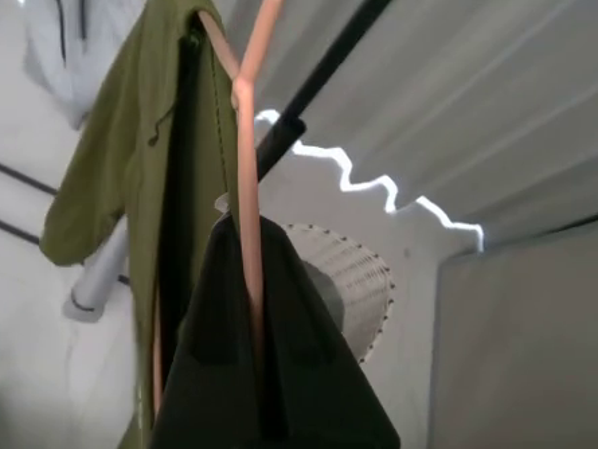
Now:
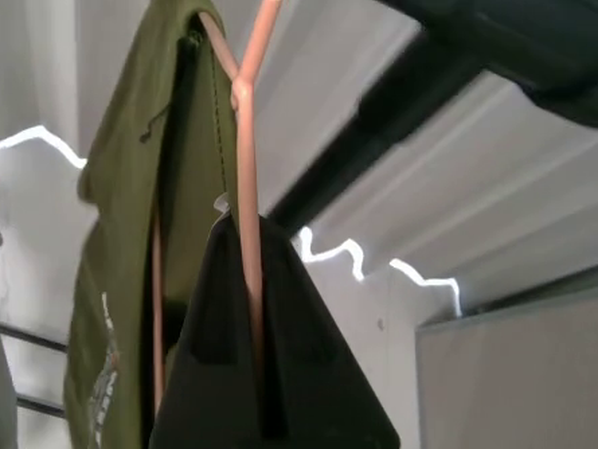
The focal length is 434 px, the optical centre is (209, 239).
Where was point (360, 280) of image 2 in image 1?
[392, 212]
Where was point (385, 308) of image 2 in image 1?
[412, 241]
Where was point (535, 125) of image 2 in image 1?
[582, 46]
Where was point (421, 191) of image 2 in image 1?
[463, 117]
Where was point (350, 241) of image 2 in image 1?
[385, 176]
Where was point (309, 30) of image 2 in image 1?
out of view
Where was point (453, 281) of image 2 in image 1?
[478, 227]
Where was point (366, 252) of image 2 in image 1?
[399, 187]
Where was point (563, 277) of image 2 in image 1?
[586, 217]
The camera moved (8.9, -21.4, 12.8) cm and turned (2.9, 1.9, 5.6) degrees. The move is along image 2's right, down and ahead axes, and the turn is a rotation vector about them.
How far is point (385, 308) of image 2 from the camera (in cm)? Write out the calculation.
Same point in image 1: (412, 241)
Lens distortion: small
Corrected for the turn = (412, 241) rotated by (-2.9, -1.9, -5.6) degrees = (395, 244)
Shift in y = 244 - 308 = -64 px
Pixels from centre = 244 - 239 = 5 px
Depth = (focal length * move down - pixels from centre * move ahead) / shift = (434 * (-21.4) - 5 * 12.8) / (-64) = (-9287.6 - 64) / (-64) = -9351.6 / (-64) = 146.1 cm
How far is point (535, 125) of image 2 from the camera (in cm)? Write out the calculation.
Same point in image 1: (582, 46)
Lens distortion: too large to triangulate
Estimated depth ~ 81.3 cm
